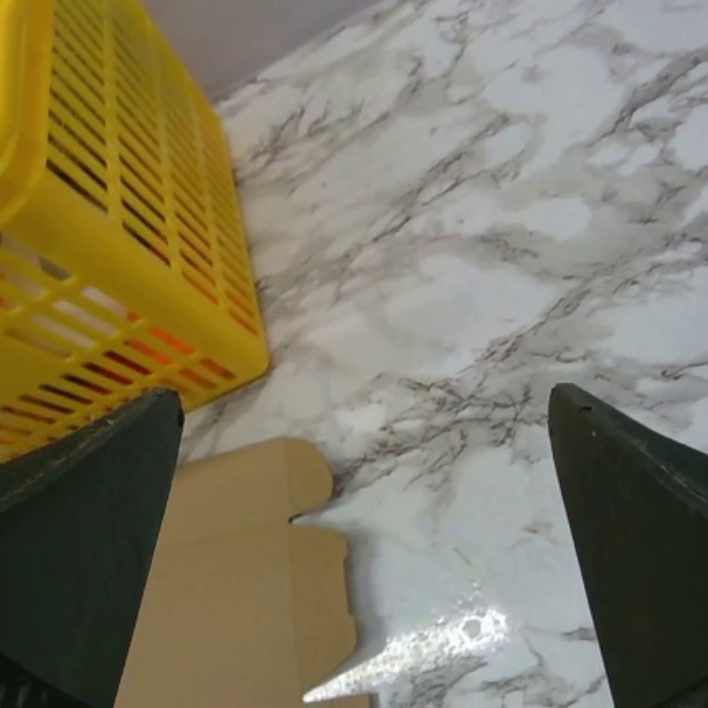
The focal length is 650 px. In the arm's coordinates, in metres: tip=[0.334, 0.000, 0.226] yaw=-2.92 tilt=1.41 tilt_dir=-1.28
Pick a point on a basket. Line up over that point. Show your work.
Basket: at (73, 250)
Where the gripper would land: (547, 552)
Gap right in the picture ≈ -0.143 m
Gap up in the picture ≈ 0.100 m
Picture right, in the arm's axes = (cos(yaw), sin(yaw)) = (cos(-2.92), sin(-2.92)) = (-0.976, -0.220)
Picture up, in the arm's axes = (-sin(yaw), cos(yaw)) = (0.220, -0.976)
Move = gap right · picture right + gap up · picture up = -0.143 · (-0.976, -0.220) + 0.100 · (0.220, -0.976) = (0.162, -0.066) m
Target = tip + move = (0.334, 0.000) + (0.162, -0.066) = (0.496, -0.066) m
Length of the move = √(0.162² + (-0.066)²) = 0.175 m
Lined up to begin with (within 0.02 m)? 0.175 ≥ 0.02, so no
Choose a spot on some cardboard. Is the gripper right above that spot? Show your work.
Cardboard: at (245, 624)
Where the gripper would land: (547, 552)
Gap right in the picture ≈ -0.173 m
Gap up in the picture ≈ -0.026 m
Picture right, in the arm's axes = (cos(yaw), sin(yaw)) = (cos(-2.92), sin(-2.92)) = (-0.976, -0.220)
Picture up, in the arm's axes = (-sin(yaw), cos(yaw)) = (0.220, -0.976)
Move = gap right · picture right + gap up · picture up = -0.173 · (-0.976, -0.220) + (-0.026) · (0.220, -0.976) = (0.163, 0.063) m
Target = tip + move = (0.334, 0.000) + (0.163, 0.063) = (0.497, 0.063) m
Length of the move = √(0.163² + 0.063²) = 0.175 m
Lined up (within 0.02 m)? 0.175 ≥ 0.02, so no
